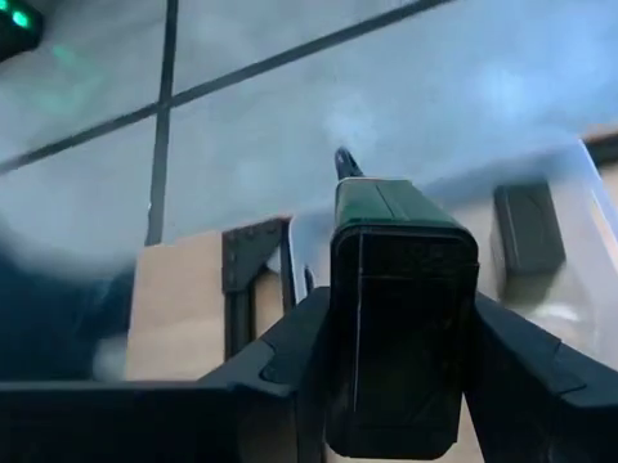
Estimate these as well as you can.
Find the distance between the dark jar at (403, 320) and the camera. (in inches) 3.3 in.
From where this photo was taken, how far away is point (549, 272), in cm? 21.9 cm.
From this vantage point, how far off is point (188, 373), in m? 0.371 m.
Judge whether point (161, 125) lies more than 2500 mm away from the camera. No.
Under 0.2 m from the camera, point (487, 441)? Yes.
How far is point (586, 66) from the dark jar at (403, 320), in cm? 153.6 cm.
